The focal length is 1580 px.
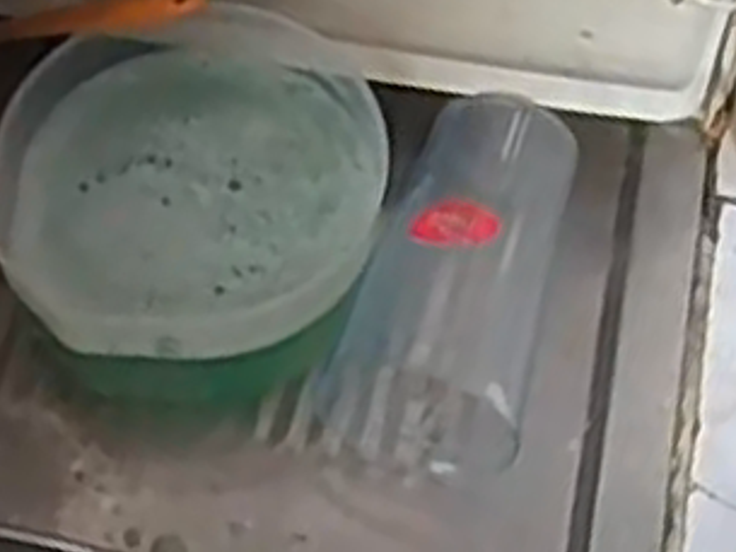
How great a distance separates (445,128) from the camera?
2.075 ft

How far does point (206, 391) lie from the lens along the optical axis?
2.014ft

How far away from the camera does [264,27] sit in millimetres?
628

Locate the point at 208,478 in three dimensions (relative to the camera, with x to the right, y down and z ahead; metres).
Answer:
(-0.060, 0.077, 0.599)

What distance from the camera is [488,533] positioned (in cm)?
58.3

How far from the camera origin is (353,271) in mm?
594

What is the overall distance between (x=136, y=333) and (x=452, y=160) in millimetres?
156

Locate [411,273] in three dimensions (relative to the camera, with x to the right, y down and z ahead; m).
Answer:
(0.017, -0.001, 0.609)

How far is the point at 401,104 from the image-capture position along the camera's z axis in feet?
2.13

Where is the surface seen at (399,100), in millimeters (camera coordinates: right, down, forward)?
(13, -72, 645)

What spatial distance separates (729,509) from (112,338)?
23.4cm

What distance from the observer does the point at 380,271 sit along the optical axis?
612 millimetres

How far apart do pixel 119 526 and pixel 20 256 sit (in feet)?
0.35

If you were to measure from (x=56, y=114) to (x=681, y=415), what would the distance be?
10.54 inches

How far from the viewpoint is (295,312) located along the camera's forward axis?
0.58m

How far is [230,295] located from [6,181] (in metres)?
0.10

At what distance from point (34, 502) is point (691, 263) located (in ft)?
0.89

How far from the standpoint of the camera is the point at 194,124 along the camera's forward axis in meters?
0.62
